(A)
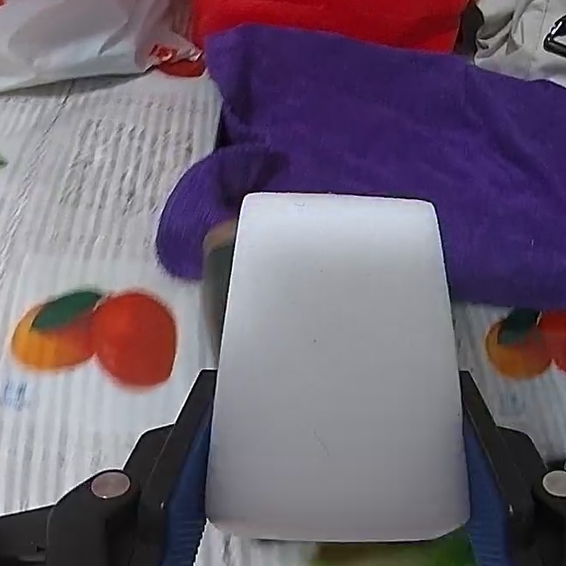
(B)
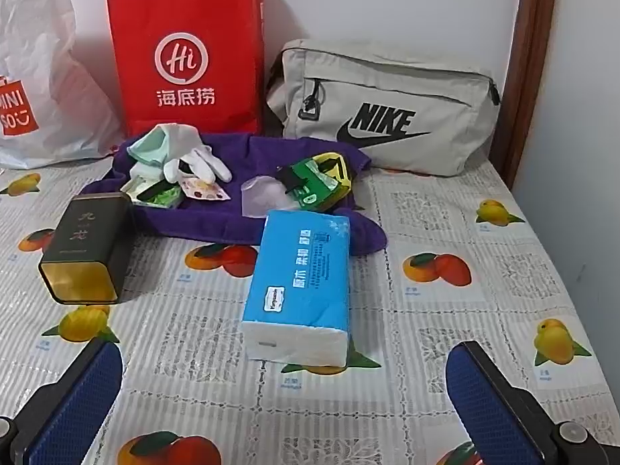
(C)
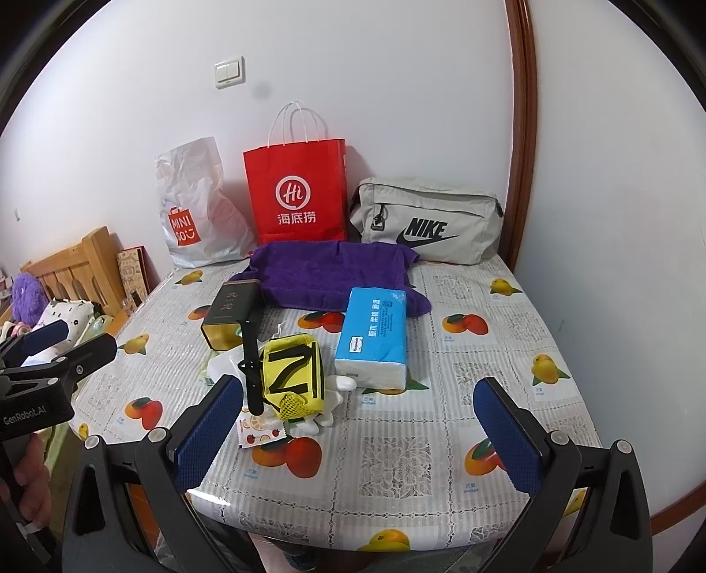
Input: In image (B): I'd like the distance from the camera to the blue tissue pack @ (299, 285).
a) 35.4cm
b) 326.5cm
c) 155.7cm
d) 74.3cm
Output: a)
